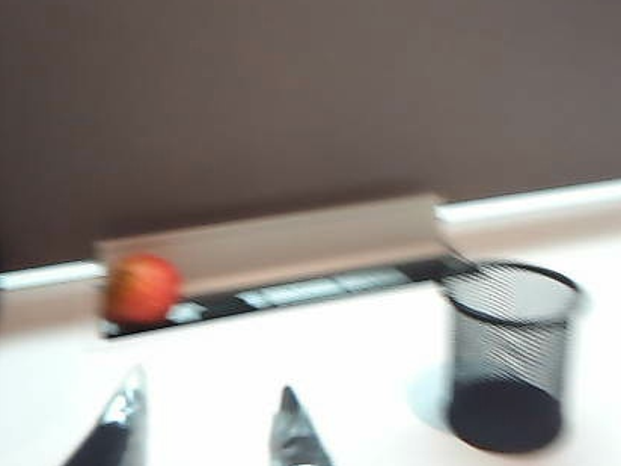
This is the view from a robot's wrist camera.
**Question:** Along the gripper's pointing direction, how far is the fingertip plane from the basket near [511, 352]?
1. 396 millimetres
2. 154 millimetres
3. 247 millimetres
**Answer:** 3. 247 millimetres

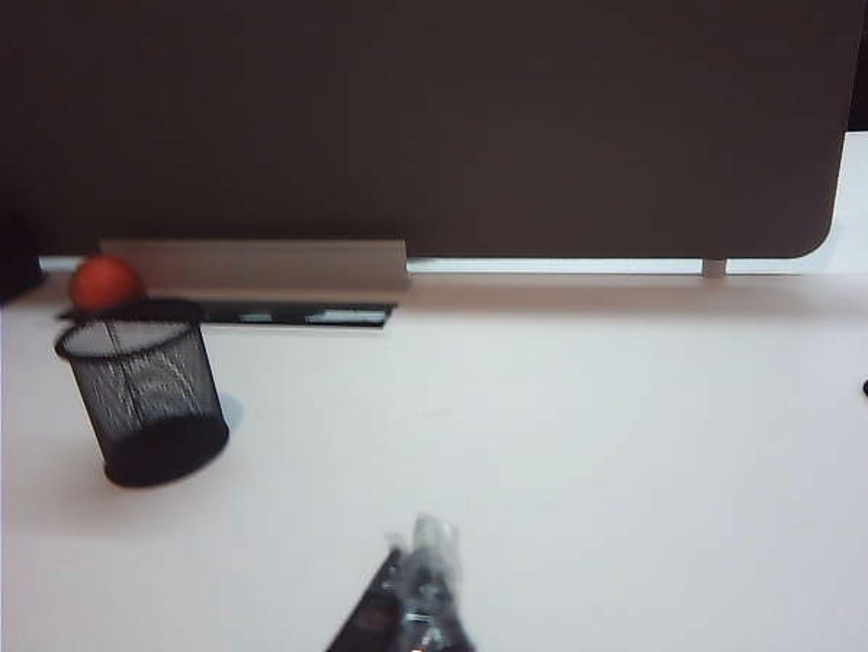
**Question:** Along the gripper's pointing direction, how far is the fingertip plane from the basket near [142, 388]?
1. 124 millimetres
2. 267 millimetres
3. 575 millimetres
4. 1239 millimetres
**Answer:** 2. 267 millimetres

